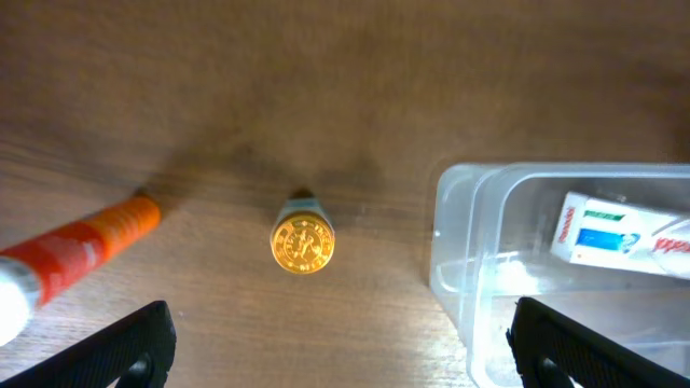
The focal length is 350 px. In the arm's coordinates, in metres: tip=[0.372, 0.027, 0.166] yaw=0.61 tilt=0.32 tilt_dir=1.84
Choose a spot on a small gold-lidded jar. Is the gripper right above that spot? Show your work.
Small gold-lidded jar: at (303, 235)
Where the gripper would land: (322, 217)
Error right in the image ≈ -0.012 m
Error up in the image ≈ -0.011 m
Image right, in the arm's axes = (cos(yaw), sin(yaw)) = (cos(0.61), sin(0.61)) = (0.820, 0.573)
Image up, in the arm's axes = (-sin(yaw), cos(yaw)) = (-0.573, 0.820)
Move = error right · image right + error up · image up = -0.012 · (0.820, 0.573) + (-0.011) · (-0.573, 0.820) = (-0.004, -0.016) m
Goal = tip + move = (0.372, 0.027) + (-0.004, -0.016) = (0.368, 0.011) m
Length of the move = √((-0.004)² + (-0.016)²) = 0.016 m
Lined up (within 0.02 m)? 0.016 < 0.02, so yes
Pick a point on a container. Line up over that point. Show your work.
Container: at (499, 201)
Where the gripper would land: (322, 217)
Error right in the image ≈ 0.084 m
Error up in the image ≈ 0.019 m
Image right, in the arm's axes = (cos(yaw), sin(yaw)) = (cos(0.61), sin(0.61)) = (0.820, 0.573)
Image up, in the arm's axes = (-sin(yaw), cos(yaw)) = (-0.573, 0.820)
Move = error right · image right + error up · image up = 0.084 · (0.820, 0.573) + 0.019 · (-0.573, 0.820) = (0.058, 0.064) m
Goal = tip + move = (0.372, 0.027) + (0.058, 0.064) = (0.430, 0.091) m
Length of the move = √(0.058² + 0.064²) = 0.086 m
Lined up already (within 0.02 m)? 0.086 ≥ 0.02, so no
